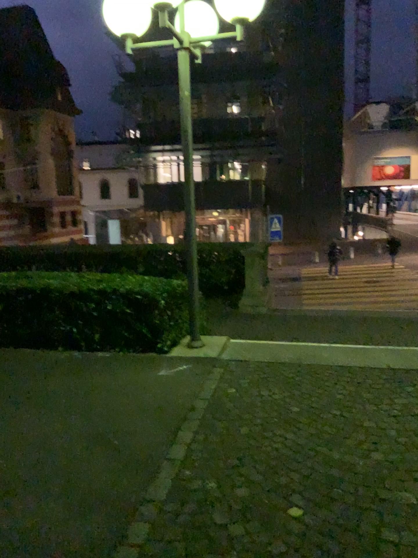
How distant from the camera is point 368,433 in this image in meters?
3.26

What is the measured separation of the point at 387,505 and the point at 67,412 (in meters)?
2.46

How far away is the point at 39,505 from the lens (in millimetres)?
2545

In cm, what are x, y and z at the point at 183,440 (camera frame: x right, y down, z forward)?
(-17, 116, 322)

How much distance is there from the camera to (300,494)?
2.58 m

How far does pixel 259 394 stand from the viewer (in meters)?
3.98

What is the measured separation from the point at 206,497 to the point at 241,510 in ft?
0.72

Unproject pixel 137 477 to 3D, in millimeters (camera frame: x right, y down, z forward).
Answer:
(-424, 1221, 2777)

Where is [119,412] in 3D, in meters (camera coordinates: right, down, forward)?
(-0.71, 1.11, 3.70)

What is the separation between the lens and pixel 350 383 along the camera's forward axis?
416 centimetres

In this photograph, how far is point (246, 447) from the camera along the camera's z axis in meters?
3.12

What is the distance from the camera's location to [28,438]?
3332 millimetres

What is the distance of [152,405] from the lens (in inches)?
150

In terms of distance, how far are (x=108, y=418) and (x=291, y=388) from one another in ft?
5.25

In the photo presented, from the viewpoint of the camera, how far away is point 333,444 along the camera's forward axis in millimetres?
3117
